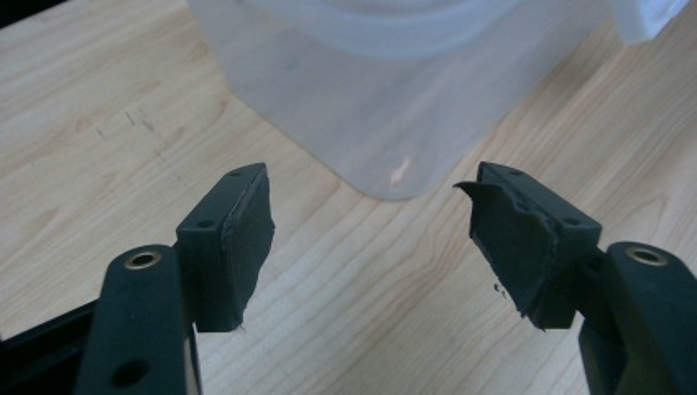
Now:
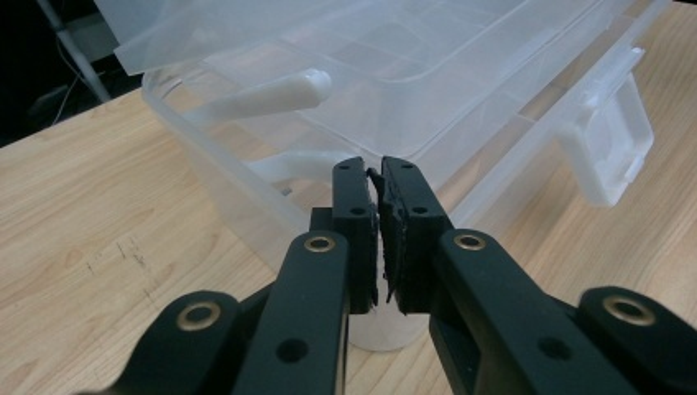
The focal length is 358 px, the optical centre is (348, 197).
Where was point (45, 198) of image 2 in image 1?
[50, 74]
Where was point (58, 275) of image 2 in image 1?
[70, 139]
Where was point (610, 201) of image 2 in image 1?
[650, 34]
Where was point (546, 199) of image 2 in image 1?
[571, 67]
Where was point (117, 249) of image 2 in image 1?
[126, 116]
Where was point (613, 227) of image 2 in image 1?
[642, 92]
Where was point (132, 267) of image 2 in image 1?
[142, 131]
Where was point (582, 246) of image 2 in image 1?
[606, 108]
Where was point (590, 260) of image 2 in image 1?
[613, 121]
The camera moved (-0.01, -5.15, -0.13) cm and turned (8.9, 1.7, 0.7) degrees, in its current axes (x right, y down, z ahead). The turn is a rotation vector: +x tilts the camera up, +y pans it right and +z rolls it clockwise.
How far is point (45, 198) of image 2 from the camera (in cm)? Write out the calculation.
Match in image 1: (50, 74)
Lens distortion: small
Corrected for the turn = (50, 74) rotated by (-8.9, -1.7, -0.7) degrees = (43, 135)
Shift in y = 135 - 198 = -63 px
Pixels from centre = 135 - 197 = -62 px
Depth = (focal length · move down - pixels from centre · move ahead) / shift = (358 · (-5.15) - (-62) · (-0.13)) / (-63) = (-1843.7 - 8.06) / (-63) = -1851.76 / (-63) = 29.4 cm
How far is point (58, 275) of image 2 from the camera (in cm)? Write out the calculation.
Match in image 1: (70, 139)
Lens distortion: small
Corrected for the turn = (70, 139) rotated by (-8.9, -1.7, -0.7) degrees = (56, 198)
Shift in y = 198 - 275 = -77 px
Pixels from centre = 198 - 197 = 1 px
Depth = (focal length · move down - pixels from centre · move ahead) / shift = (358 · (-5.15) - 1 · (-0.13)) / (-77) = (-1843.7 - (-0.13)) / (-77) = -1843.57 / (-77) = 23.9 cm
